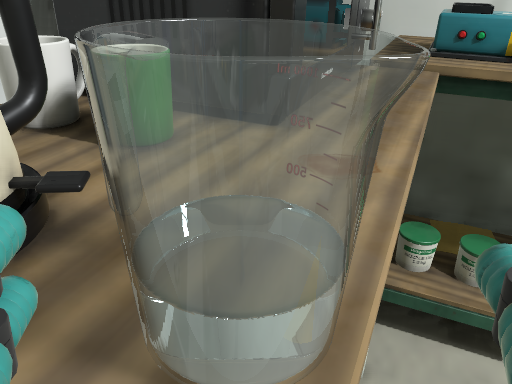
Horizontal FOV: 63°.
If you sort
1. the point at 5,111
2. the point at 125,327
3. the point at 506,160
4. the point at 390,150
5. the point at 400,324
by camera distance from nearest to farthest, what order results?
the point at 125,327, the point at 5,111, the point at 390,150, the point at 400,324, the point at 506,160

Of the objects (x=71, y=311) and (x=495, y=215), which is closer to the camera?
(x=71, y=311)

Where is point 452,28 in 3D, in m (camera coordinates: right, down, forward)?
(0.469, -0.390, 1.002)

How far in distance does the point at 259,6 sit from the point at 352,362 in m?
0.395

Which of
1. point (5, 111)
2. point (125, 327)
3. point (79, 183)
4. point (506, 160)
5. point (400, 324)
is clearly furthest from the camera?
point (506, 160)

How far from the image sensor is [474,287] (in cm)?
127.7

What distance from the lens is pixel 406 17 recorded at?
4.832 ft

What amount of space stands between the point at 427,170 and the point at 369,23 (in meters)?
1.021

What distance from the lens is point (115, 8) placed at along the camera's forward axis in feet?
1.787

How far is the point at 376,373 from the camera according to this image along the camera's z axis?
1.229 m

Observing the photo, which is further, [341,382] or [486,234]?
[486,234]

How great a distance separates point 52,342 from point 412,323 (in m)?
1.406

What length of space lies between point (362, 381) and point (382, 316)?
0.958 ft

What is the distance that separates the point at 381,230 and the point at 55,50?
0.397 meters

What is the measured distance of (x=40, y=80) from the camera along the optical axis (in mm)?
351

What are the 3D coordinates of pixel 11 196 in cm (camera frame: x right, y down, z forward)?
(-16.3, 0.3, 27.9)

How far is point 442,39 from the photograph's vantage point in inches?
40.14

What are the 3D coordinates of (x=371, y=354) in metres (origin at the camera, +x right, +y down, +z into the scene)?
(0.355, 0.500, 1.291)

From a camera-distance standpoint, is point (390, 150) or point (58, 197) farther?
point (390, 150)

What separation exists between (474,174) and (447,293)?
56.9 cm

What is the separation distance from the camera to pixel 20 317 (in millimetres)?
115

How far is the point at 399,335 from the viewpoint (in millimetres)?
1363

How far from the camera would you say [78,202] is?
0.338 meters
